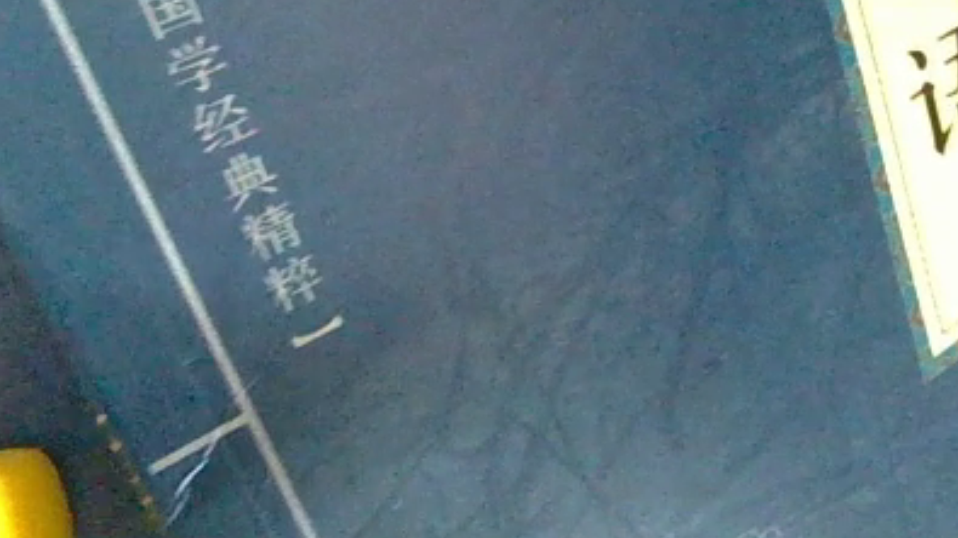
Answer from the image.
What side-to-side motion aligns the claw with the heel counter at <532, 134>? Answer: This photo doesn't show any heel counter.
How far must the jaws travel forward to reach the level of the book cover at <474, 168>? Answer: 15 mm
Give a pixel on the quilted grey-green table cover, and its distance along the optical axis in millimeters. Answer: The camera can't see the quilted grey-green table cover from here.
